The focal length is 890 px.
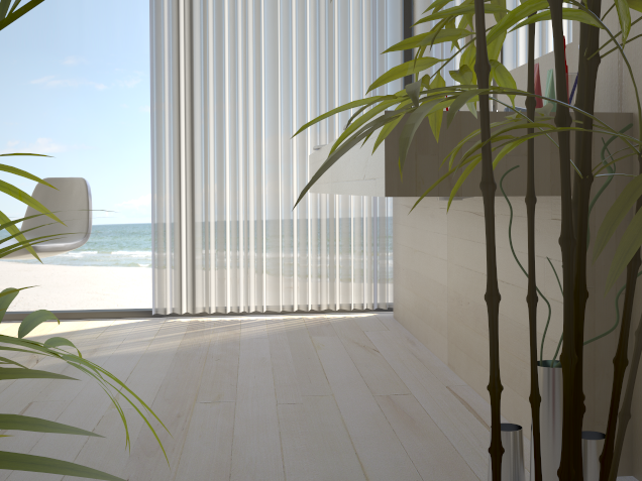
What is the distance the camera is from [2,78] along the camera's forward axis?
45.8 feet

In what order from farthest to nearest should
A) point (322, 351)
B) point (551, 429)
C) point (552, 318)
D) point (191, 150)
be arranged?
point (191, 150) > point (322, 351) > point (552, 318) > point (551, 429)

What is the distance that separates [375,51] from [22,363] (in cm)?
214

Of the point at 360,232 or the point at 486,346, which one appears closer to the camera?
the point at 486,346

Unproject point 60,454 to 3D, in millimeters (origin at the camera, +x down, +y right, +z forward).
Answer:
(497, -604, 2149)

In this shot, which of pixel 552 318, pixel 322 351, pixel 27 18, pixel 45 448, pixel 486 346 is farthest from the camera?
pixel 27 18

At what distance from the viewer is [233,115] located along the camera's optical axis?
425cm

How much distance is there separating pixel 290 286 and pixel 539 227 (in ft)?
7.69

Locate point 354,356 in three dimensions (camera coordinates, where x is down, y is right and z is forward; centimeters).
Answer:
(43, 13, 330)

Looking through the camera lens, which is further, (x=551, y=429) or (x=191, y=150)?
(x=191, y=150)

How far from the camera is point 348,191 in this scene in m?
2.49

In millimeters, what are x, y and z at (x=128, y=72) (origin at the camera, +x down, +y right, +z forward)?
(-2681, -3042, 14352)

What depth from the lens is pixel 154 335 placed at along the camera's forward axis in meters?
3.86

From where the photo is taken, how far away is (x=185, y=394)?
108 inches

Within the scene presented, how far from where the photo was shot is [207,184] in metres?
4.23

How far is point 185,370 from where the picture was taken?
3.10m

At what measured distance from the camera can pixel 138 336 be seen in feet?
12.6

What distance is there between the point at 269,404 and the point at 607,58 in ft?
4.38

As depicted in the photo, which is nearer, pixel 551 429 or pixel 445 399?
pixel 551 429

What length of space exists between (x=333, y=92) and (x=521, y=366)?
91.0 inches

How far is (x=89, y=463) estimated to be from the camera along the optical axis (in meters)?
2.07

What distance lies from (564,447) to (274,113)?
3.60m

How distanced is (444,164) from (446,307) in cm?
133
